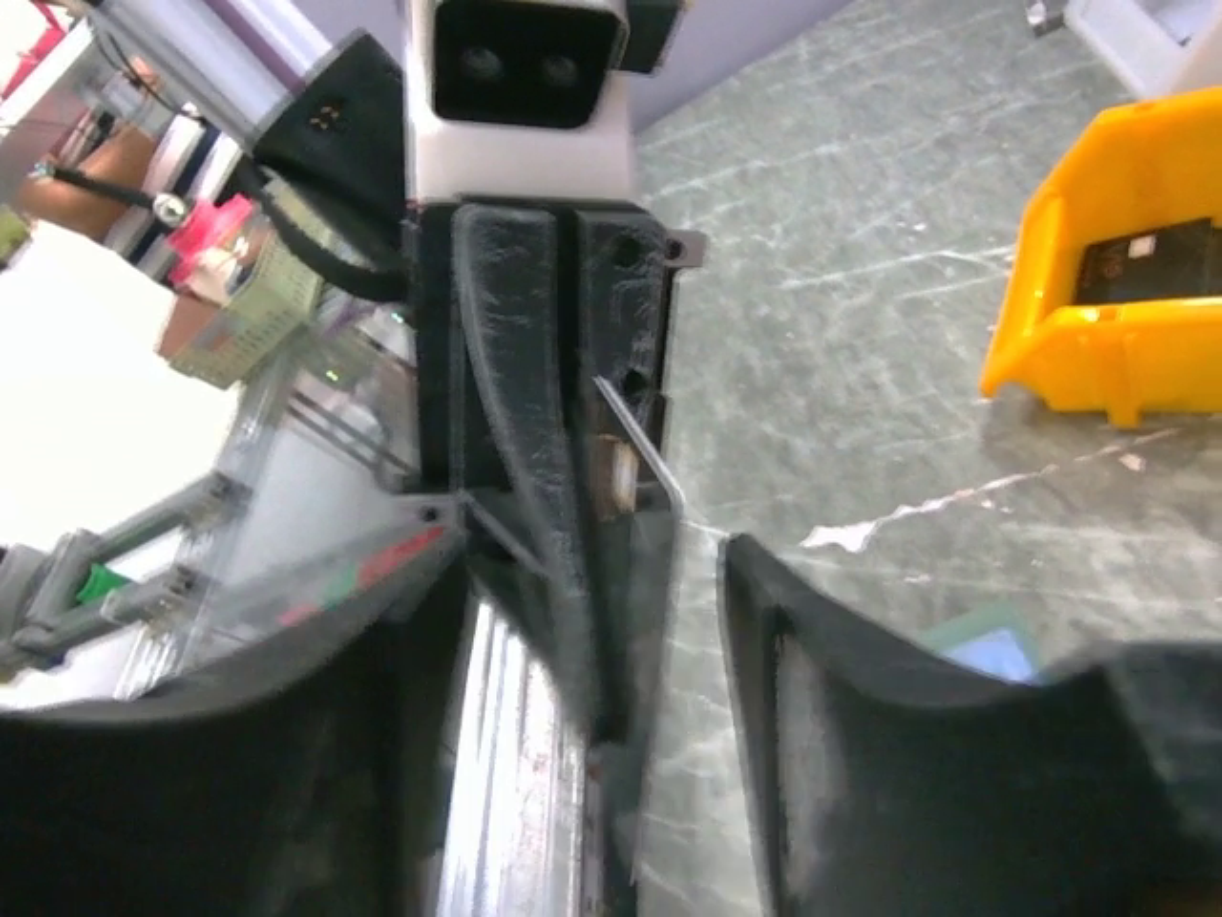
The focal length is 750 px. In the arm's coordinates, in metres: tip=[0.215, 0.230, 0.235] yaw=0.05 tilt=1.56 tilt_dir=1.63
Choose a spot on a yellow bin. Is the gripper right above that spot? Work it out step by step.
Yellow bin: pixel (1138, 172)
Going straight down, the gripper lands at: (669, 585)
Error right in the picture ≈ 0.167 m
Error up in the picture ≈ 0.231 m
Picture right, in the arm's axes = (cos(yaw), sin(yaw)) = (cos(0.05), sin(0.05)) = (0.999, 0.050)
Picture up, in the arm's axes = (-sin(yaw), cos(yaw)) = (-0.050, 0.999)
Move = error right × picture right + error up × picture up = 0.167 × (0.999, 0.050) + 0.231 × (-0.050, 0.999) = (0.155, 0.239) m
Target = tip + move = (0.215, 0.230) + (0.155, 0.239) = (0.370, 0.469) m
Distance to move = √(0.155² + 0.239²) = 0.285 m
Lined up (within 0.02 m)? 0.285 ≥ 0.02, so no
